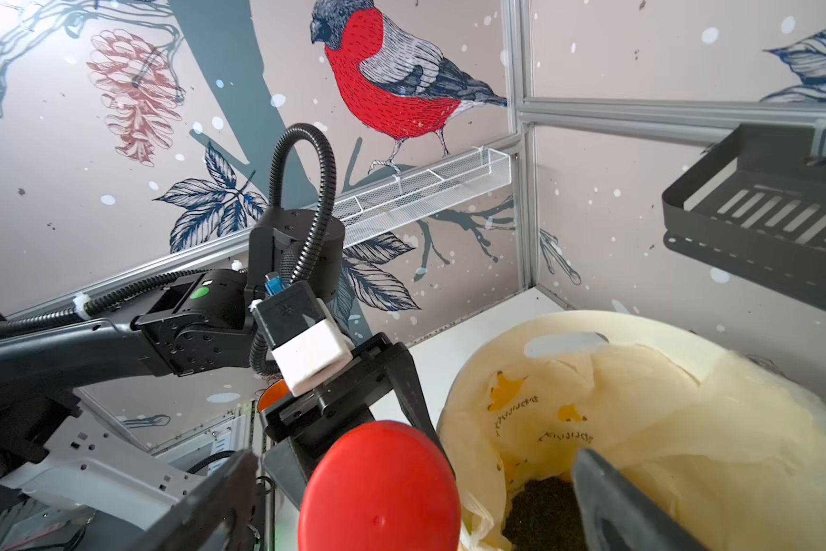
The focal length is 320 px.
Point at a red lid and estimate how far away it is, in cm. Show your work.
Location: (380, 515)
Endpoints: (303, 496), (457, 496)
Apparent span = 457 − 303 = 154 px
Actual span ≈ 6.2 cm
Distance from the camera = focal length × actual span / apparent span = 320 × 6.2 / 154 = 12.9 cm
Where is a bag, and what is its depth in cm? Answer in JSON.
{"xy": [726, 441], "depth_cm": 26.6}
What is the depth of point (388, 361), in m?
0.227
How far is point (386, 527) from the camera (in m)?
0.124
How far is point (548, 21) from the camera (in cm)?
56.6
